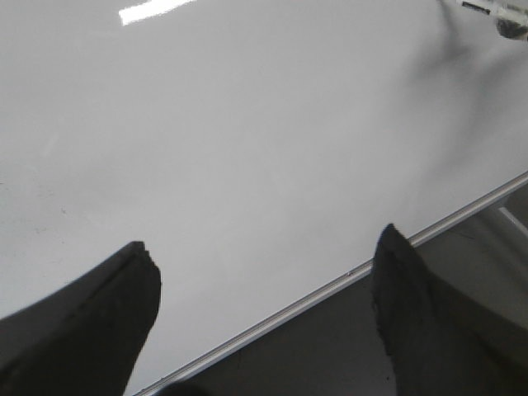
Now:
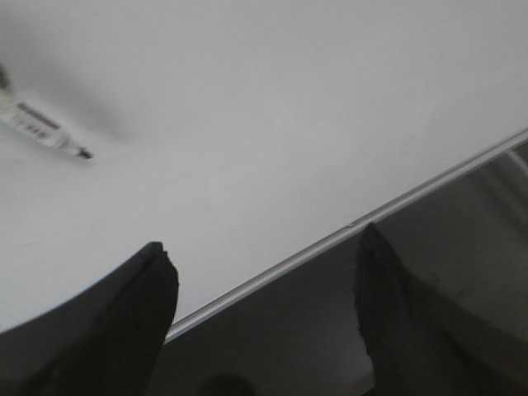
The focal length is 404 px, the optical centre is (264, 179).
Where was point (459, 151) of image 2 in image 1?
[442, 205]
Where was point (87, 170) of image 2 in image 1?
[119, 217]
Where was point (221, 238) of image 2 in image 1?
[230, 281]
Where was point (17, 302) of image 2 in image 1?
hidden
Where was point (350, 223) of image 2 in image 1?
[347, 270]
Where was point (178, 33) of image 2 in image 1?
[198, 107]
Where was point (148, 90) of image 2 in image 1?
[172, 151]
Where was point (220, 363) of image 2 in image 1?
out of view
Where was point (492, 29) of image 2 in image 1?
[459, 101]
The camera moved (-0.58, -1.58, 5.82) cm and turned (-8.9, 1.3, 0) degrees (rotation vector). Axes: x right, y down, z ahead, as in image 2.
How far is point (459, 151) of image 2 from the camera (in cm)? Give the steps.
Same point in image 1: (442, 205)
Lens distortion: small
Corrected for the turn = (442, 205) rotated by (8.9, -1.3, 0) degrees = (432, 142)
Disparity in x = 432 - 459 = -27 px
Pixels from centre = 432 - 264 = 168 px
Depth = (focal length · move right - pixels from centre · move ahead) / disparity = (404 · (-0.58) - 168 · 5.82) / (-27) = (-234.32 - 977.76) / (-27) = -1212.08 / (-27) = 44.9 cm
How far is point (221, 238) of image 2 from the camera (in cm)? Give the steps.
Same point in image 1: (230, 281)
Lens distortion: small
Corrected for the turn = (230, 281) rotated by (8.9, -1.3, 0) degrees = (222, 216)
Disparity in y = 216 - 238 = -22 px
Pixels from centre = 216 - 179 = 37 px
Depth = (focal length · move down - pixels from centre · move ahead) / disparity = (404 · (-1.58) - 37 · 5.82) / (-22) = (-638.32 - 215.34) / (-22) = -853.66 / (-22) = 38.8 cm
